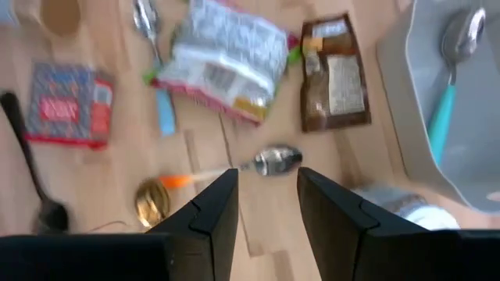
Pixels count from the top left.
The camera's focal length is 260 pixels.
Prompt: Let me know if the brown packet near x=334, y=74 or the silver spoon near x=273, y=162 is nearer to the fingertips. Tell me briefly.
Response: The silver spoon is the nearer one.

Prompt: Work out whether, in its camera frame, the gripper shifts up or down to point straight at the teal-handled spoon near x=448, y=78. Tell me briefly.
Response: Up.

Prompt: Which way should you move, and how far in each direction, so you point directly at the white-and-red snack bag near x=223, y=58? Use cm. Tell me briefly.
Response: Adjust 3.4cm left and 4.4cm up.

Prompt: Please estimate how far the white-and-red snack bag near x=223, y=58 lies ahead of the gripper tips along its pointing axis. Use cm. Tell me briefly.
Response: Approx. 14.4cm.

